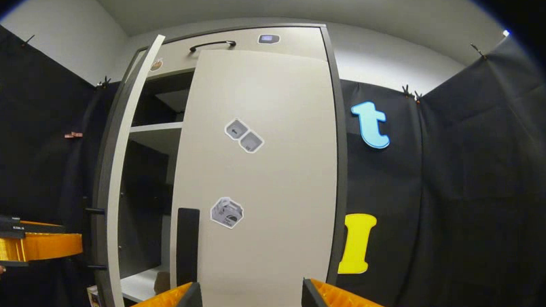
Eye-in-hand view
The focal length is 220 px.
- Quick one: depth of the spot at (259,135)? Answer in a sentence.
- The camera is 348 millimetres from the spot at (259,135).
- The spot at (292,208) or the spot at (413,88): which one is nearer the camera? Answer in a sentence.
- The spot at (292,208) is in front.
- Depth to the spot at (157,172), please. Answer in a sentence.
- It's 628 millimetres away.
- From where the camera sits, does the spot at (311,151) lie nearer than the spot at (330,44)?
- yes
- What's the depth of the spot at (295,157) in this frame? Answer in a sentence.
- The depth is 340 millimetres.
